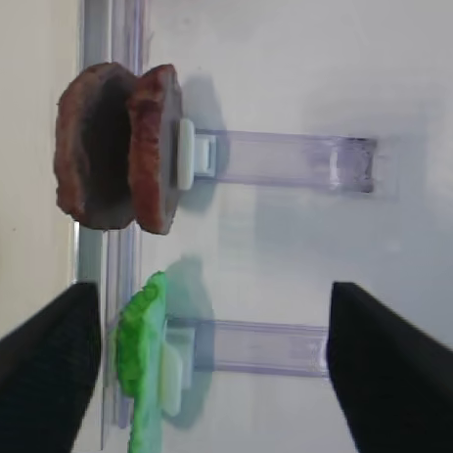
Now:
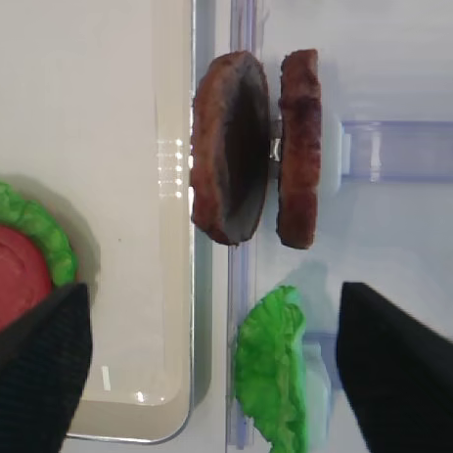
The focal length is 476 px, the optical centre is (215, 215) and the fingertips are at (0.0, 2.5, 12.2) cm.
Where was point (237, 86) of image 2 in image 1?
[99, 91]
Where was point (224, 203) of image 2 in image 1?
[84, 189]
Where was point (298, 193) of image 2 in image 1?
[141, 179]
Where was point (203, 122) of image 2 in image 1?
[62, 117]
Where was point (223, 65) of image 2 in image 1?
[87, 71]
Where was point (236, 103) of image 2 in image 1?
[96, 104]
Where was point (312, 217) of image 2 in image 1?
[156, 202]
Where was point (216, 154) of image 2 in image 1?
[74, 145]
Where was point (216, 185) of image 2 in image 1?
[75, 172]
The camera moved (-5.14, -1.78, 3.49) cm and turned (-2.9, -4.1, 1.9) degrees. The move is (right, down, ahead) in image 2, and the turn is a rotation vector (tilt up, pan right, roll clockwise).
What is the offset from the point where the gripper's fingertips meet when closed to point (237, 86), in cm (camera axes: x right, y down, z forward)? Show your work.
Same point in image 1: (99, 91)
Lens distortion: small
Without the rotation = (99, 91) rotated by (2.9, 4.1, -1.9) degrees = (129, 70)
Parallax in x = 129 - 237 = -108 px
Pixels from centre = 129 - 215 = -86 px
Depth = (focal length · move right - pixels from centre · move ahead) / parallax = (476 · (-5.14) - (-86) · 3.49) / (-108) = (-2446.64 - (-300.14)) / (-108) = -2146.5 / (-108) = 19.9 cm
Right of the camera = (x - centre x) · depth / focal length = (237 - 215) · 19.9 / 476 = 0.9 cm
Down from the camera = (y - centre y) · depth / focal length = (86 - 215) · 19.9 / 476 = -5.4 cm
From the fingertips = (right, down, depth) - fingertips = (0.9, -5.4, 19.9) - (0.0, 2.5, 12.2) = (0.9, -7.9, 7.7) cm
Would the fingertips close on that exact spot? no
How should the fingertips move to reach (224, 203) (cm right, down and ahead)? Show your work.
Same point in image 1: (84, 189)
Lens distortion: small
Without the rotation = (84, 189) rotated by (2.9, 4.1, -1.9) degrees = (118, 169)
Parallax in x = 118 - 224 = -106 px
Pixels from centre = 118 - 215 = -97 px
Depth = (focal length · move right - pixels from centre · move ahead) / parallax = (476 · (-5.14) - (-97) · 3.49) / (-106) = (-2446.64 - (-338.53)) / (-106) = -2108.11 / (-106) = 19.9 cm
Right of the camera = (x - centre x) · depth / focal length = (224 - 215) · 19.9 / 476 = 0.4 cm
Down from the camera = (y - centre y) · depth / focal length = (203 - 215) · 19.9 / 476 = -0.5 cm
From the fingertips = (right, down, depth) - fingertips = (0.4, -0.5, 19.9) - (0.0, 2.5, 12.2) = (0.4, -3.0, 7.7) cm
Would the fingertips close on that exact spot? no
